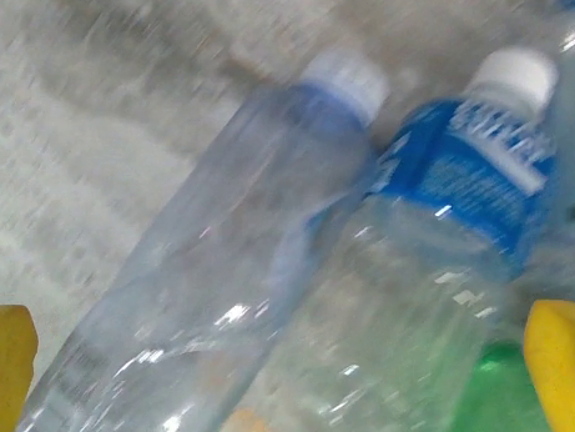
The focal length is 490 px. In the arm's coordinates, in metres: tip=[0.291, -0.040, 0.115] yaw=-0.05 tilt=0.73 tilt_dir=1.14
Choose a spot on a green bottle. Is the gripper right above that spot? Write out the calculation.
Green bottle: pixel (502, 411)
Where the gripper would land: (195, 293)
Offset right in the image ≈ 0.101 m
Offset up in the image ≈ -0.038 m
Image right, in the arm's axes = (cos(yaw), sin(yaw)) = (cos(-0.05), sin(-0.05)) = (0.999, -0.050)
Image up, in the arm's axes = (-sin(yaw), cos(yaw)) = (0.050, 0.999)
Move = offset right · image right + offset up · image up = 0.101 · (0.999, -0.050) + (-0.038) · (0.050, 0.999) = (0.099, -0.043) m
Goal = tip + move = (0.291, -0.040) + (0.099, -0.043) = (0.390, -0.083) m
Length of the move = √(0.099² + (-0.043)²) = 0.108 m
Lined up (within 0.02 m)? 0.108 ≥ 0.02, so no
